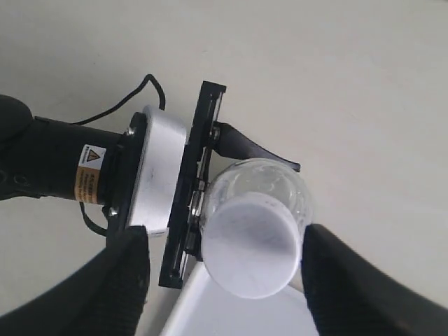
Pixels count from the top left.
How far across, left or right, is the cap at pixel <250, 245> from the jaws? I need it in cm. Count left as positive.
-0.9

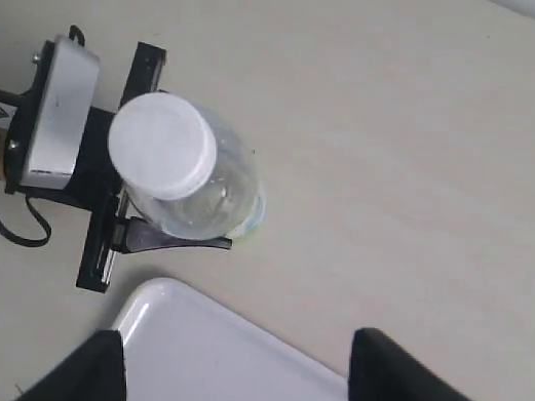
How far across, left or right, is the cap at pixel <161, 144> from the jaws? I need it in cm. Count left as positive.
+2.7

